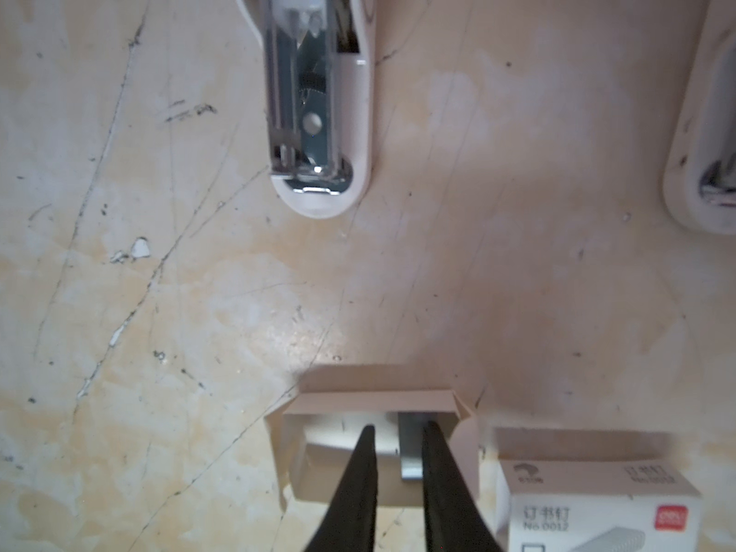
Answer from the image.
How far is the point at column 330, row 517 from the point at column 152, row 144 (cm)?
Answer:
about 11 cm
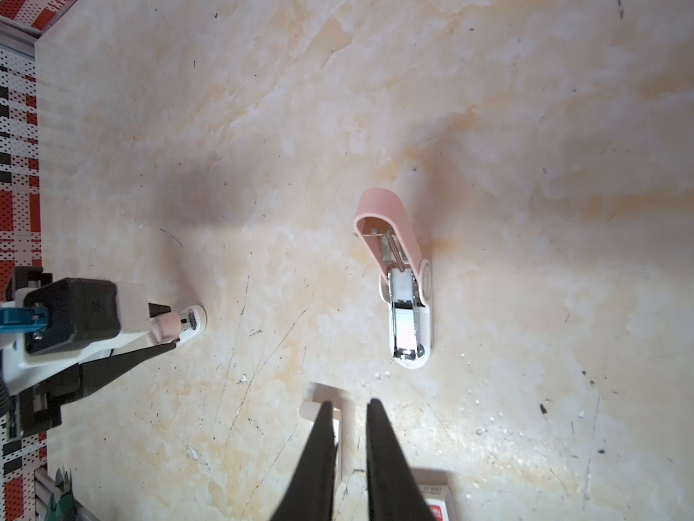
How far is the point at column 77, row 92 from the point at column 396, row 150 (cm)?
Answer:
about 52 cm
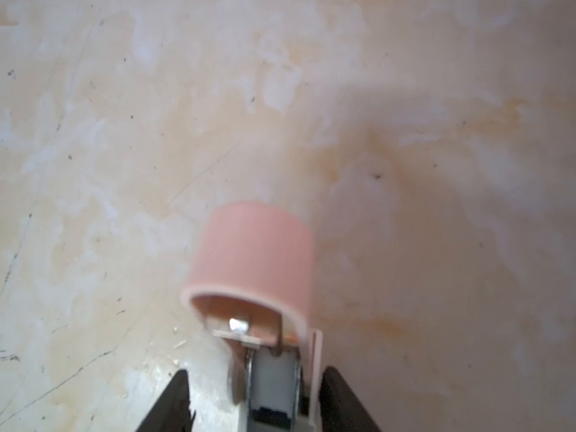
How far is the point at column 494, row 176 from the point at column 441, row 252 (cm)?
Answer:
about 3 cm
